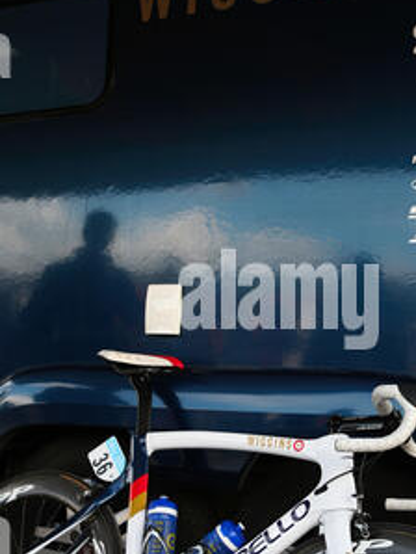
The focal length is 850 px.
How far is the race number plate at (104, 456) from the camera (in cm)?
263.1
